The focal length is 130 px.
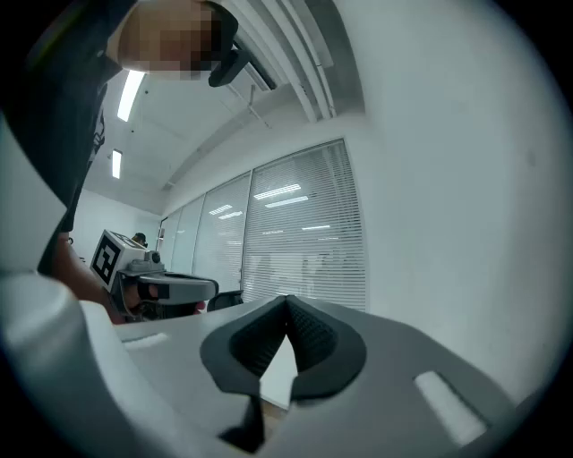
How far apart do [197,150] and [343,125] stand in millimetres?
3261

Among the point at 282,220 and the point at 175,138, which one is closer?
the point at 282,220

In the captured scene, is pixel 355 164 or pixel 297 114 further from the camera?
pixel 297 114

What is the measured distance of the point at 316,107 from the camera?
134.3 centimetres

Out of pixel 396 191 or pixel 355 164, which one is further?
pixel 355 164

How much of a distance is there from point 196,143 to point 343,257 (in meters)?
3.540

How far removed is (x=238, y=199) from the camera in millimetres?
1691

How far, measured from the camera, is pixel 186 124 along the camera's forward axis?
1940 millimetres

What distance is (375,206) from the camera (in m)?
0.872

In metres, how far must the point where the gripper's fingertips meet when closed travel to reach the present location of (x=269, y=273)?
1.135

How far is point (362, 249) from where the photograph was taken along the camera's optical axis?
2.841 ft

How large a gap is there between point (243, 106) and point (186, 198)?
7.682ft

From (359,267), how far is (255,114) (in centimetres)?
225.0

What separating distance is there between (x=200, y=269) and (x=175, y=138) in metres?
2.912

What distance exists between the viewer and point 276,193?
4.562ft

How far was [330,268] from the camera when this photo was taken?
36.84 inches

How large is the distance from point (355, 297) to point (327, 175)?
101.5 centimetres

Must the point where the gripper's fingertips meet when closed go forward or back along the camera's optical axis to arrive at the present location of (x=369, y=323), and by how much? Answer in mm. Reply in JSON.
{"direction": "back", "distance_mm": 50}

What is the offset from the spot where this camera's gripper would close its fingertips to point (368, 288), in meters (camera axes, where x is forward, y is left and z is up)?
(0.661, -0.551, -0.352)

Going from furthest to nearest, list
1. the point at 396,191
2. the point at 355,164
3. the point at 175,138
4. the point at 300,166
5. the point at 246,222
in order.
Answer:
1. the point at 175,138
2. the point at 246,222
3. the point at 300,166
4. the point at 355,164
5. the point at 396,191

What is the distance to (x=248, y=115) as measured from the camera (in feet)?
6.564

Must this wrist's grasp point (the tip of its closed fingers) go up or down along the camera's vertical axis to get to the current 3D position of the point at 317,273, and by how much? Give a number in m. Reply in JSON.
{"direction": "down", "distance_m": 0.294}

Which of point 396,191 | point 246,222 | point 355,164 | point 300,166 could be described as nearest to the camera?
point 396,191

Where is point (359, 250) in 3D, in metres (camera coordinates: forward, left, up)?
(0.874, -0.516, -0.160)

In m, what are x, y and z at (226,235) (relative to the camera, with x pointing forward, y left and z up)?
(1.623, 0.757, -0.106)

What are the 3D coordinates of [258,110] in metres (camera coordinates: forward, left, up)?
(1.957, 0.498, 2.106)

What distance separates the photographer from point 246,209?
60.65 inches
